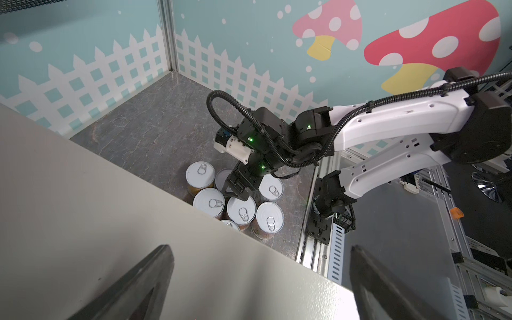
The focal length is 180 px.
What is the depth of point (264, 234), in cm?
45.0
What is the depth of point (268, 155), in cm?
34.1
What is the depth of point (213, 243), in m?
0.131
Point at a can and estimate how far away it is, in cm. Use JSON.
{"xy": [267, 223], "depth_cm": 44.7}
